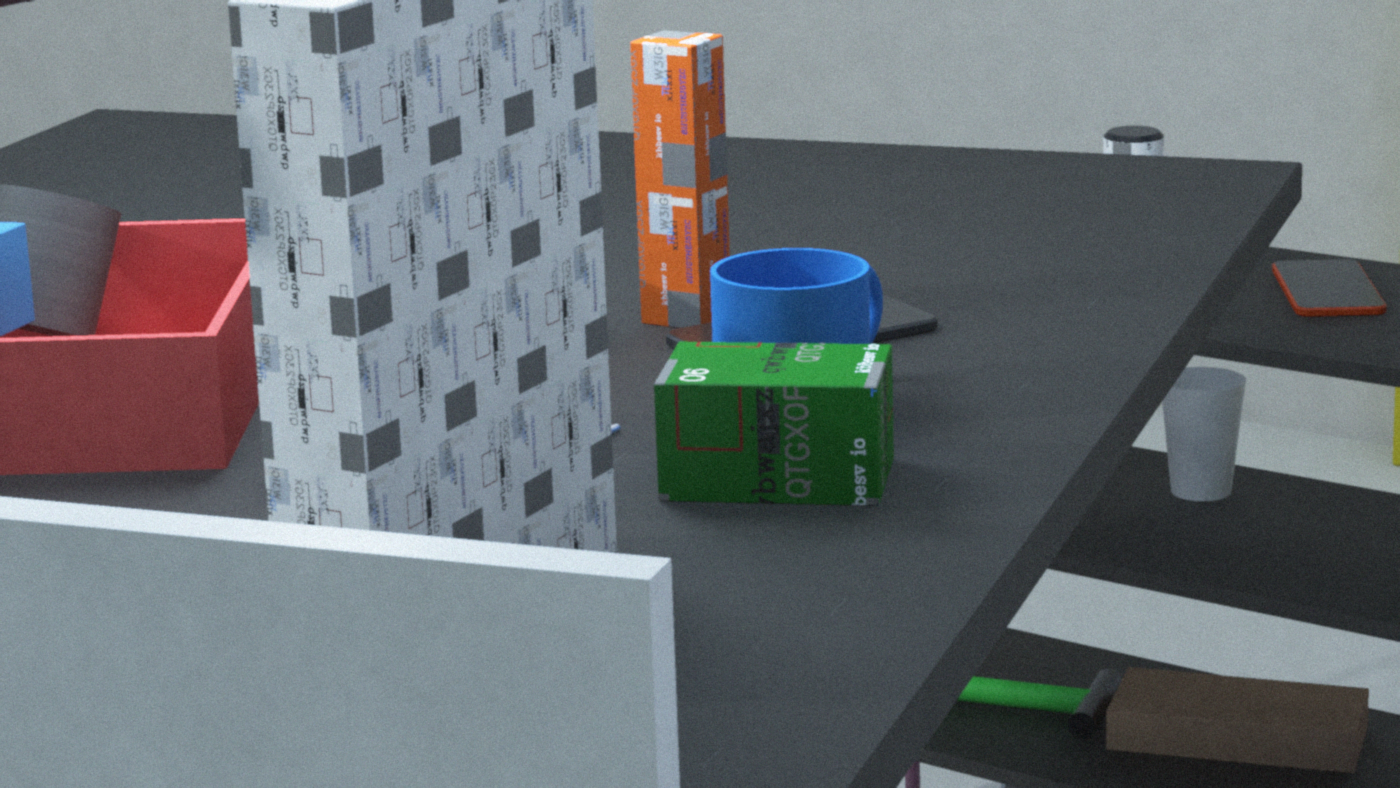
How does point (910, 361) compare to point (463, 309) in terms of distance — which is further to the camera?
point (910, 361)

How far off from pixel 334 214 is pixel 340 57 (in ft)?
0.219

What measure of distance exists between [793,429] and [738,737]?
0.299 metres

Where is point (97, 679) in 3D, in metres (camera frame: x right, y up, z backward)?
(-0.207, -0.098, -1.068)

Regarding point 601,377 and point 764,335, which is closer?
point 601,377

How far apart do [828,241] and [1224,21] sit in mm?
2399

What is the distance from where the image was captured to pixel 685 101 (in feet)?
6.117

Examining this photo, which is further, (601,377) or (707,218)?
(707,218)

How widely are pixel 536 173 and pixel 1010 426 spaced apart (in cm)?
39.4

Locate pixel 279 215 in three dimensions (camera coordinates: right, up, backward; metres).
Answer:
(-0.178, 0.075, -1.311)

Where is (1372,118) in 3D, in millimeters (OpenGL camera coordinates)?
(927, 380, -4278)

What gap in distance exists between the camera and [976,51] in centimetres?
463.0

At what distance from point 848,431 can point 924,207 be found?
2.085 ft

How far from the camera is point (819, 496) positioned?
1.588 meters

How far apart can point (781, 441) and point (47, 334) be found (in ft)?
1.761

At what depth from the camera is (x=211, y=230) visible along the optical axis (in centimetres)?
190.1

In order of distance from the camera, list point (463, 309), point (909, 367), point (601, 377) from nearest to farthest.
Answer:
point (463, 309), point (601, 377), point (909, 367)

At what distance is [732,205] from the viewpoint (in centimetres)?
221.1

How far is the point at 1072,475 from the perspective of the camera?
63.83 inches

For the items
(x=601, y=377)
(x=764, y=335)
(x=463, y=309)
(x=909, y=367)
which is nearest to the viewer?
(x=463, y=309)

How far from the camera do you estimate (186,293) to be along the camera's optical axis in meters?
1.913

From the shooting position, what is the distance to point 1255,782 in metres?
2.776

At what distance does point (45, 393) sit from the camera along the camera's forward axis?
1.667 m
